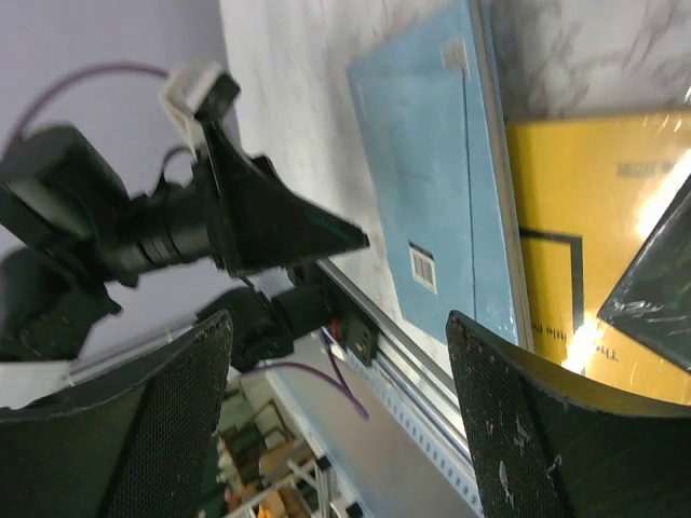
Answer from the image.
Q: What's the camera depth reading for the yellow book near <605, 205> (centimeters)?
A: 18.9 cm
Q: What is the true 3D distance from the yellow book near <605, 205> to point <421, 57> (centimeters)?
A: 12.2 cm
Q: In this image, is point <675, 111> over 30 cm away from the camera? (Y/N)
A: N
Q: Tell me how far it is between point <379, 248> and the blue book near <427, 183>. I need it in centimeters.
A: 13.7 cm
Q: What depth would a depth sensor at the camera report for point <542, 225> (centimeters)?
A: 22.0 cm
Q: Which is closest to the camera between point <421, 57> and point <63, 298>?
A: point <421, 57>
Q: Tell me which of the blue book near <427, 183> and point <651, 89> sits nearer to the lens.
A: point <651, 89>
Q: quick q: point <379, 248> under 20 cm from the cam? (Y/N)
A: N
